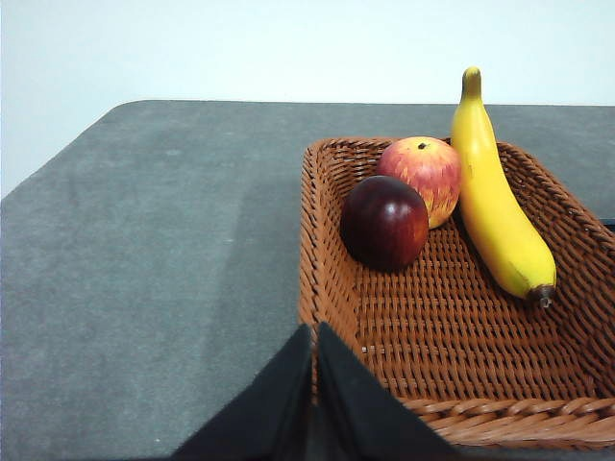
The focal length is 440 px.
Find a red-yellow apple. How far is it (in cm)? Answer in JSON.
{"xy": [424, 162], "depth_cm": 34.0}
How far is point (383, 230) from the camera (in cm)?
29.9
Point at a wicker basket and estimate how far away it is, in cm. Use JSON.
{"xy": [496, 370], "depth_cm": 25.4}
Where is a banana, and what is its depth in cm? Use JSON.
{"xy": [511, 247], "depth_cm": 29.5}
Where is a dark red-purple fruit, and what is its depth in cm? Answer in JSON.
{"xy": [385, 221], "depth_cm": 29.7}
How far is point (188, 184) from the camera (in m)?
0.454
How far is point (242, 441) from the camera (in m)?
0.070
